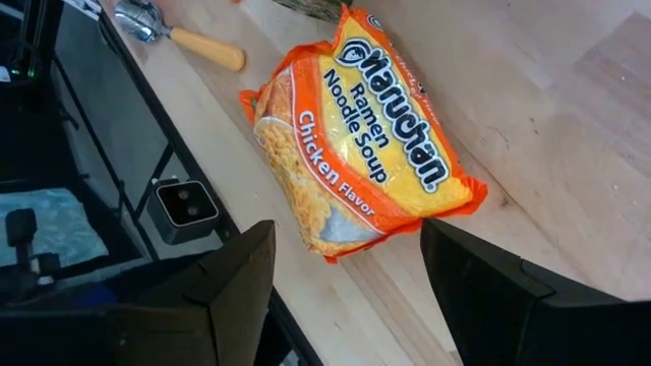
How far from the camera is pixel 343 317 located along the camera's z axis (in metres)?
0.24

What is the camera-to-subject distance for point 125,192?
211.2cm

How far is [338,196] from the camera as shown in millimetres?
188

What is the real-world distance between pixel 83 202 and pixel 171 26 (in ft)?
7.77

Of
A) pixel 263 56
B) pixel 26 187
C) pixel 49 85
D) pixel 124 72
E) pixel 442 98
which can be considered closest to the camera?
pixel 442 98

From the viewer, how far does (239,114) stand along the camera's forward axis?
0.28 meters

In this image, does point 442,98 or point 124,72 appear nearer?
point 442,98

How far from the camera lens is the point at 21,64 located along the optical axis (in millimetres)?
542

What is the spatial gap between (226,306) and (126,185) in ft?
7.77

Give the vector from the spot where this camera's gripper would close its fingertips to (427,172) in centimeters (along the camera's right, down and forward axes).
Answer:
(4.1, -2.3, 5.6)

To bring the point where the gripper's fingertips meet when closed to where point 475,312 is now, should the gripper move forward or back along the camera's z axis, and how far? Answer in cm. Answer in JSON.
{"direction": "back", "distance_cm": 3.2}

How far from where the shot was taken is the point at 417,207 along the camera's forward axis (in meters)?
0.17

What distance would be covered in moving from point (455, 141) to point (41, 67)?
65.5cm

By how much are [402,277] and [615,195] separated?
11.7 centimetres

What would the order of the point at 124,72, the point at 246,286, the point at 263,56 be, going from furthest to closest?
the point at 124,72 → the point at 263,56 → the point at 246,286

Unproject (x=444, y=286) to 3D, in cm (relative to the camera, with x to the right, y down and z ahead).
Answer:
(3.3, 2.9, 9.1)

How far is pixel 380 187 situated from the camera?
0.18 metres

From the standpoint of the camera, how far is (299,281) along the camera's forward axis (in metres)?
0.26

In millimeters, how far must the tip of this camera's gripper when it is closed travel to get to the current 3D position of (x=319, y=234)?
93

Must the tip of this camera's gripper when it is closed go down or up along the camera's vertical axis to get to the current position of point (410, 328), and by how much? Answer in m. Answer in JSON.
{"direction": "down", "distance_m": 0.076}

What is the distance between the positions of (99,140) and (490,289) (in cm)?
271.1

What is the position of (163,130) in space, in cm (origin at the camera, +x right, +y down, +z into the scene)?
(-17.4, -5.4, 35.7)

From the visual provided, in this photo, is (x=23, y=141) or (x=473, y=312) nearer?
(x=473, y=312)

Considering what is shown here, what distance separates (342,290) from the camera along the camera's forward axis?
0.24m

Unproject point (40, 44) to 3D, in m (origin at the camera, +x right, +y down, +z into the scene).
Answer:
(-0.443, -0.213, 0.513)

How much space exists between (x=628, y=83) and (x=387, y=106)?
4.07 inches

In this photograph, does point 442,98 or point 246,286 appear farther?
point 442,98
